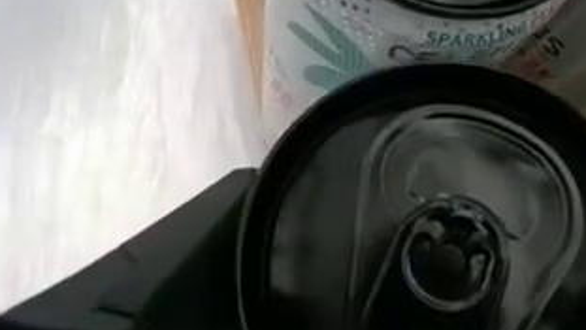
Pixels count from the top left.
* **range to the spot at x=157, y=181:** 0.376 m
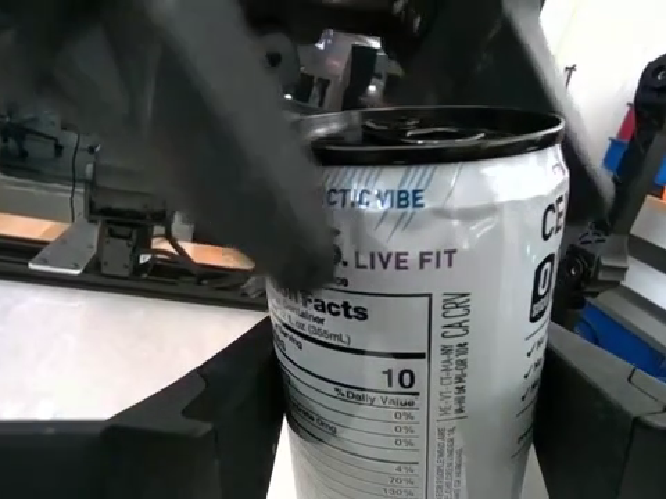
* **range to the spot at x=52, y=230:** 0.590 m
